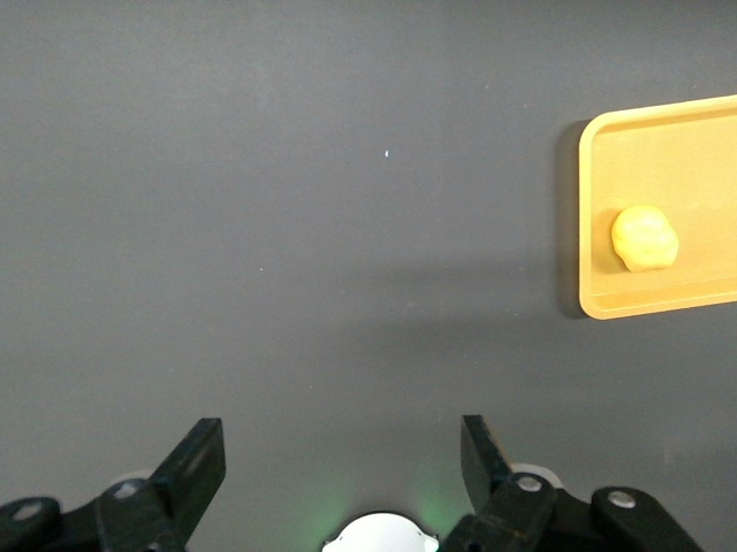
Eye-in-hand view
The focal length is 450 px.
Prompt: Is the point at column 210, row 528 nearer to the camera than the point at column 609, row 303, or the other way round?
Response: point at column 609, row 303

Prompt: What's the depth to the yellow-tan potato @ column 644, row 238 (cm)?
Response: 55.5

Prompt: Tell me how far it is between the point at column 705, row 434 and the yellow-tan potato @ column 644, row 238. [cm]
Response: 37.0

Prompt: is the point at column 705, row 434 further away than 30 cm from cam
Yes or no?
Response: yes

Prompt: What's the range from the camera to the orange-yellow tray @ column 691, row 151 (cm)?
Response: 56.3

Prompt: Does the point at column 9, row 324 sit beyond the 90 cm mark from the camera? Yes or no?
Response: no

